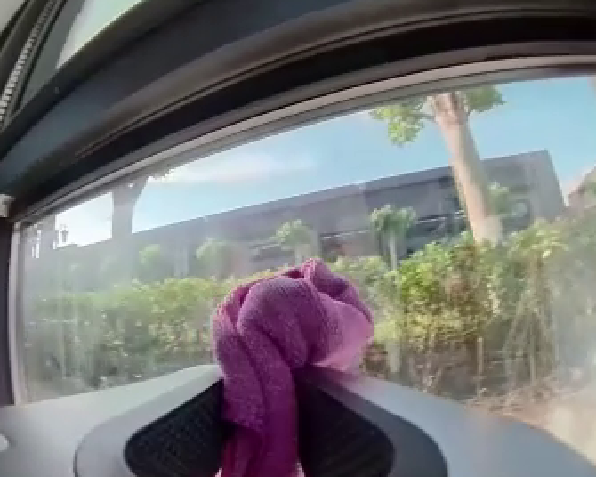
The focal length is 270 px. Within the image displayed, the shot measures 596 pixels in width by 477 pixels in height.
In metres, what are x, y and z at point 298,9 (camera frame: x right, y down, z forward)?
(0.003, -0.149, 0.142)

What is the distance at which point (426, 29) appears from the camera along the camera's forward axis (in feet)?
0.498

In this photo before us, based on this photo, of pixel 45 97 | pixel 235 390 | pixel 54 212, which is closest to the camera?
pixel 235 390

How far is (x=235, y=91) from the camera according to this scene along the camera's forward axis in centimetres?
19.4

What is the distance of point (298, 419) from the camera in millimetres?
92

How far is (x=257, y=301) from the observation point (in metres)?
0.095

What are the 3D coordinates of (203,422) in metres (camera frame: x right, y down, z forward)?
(-0.030, 0.062, 0.075)

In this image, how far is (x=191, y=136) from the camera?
0.720ft

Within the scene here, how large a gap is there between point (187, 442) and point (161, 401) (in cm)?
1.7

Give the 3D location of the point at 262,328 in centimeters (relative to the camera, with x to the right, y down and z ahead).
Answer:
(-1.2, 3.2, 9.3)

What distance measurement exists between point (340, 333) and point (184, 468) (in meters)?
0.070

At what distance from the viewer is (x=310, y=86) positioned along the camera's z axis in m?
0.185

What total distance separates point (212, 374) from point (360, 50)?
21.5 cm

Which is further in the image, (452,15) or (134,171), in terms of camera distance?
(134,171)

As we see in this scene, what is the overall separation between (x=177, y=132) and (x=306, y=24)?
14.1 cm

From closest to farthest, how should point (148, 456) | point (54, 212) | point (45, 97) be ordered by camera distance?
point (148, 456) < point (45, 97) < point (54, 212)

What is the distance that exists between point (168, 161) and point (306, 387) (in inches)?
9.74

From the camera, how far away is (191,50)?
6.38 inches

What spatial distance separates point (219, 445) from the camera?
0.279 feet

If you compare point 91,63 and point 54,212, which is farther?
point 54,212

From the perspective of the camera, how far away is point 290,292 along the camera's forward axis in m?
0.097

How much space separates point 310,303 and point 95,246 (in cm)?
34.2

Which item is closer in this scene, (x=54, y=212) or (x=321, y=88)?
(x=321, y=88)
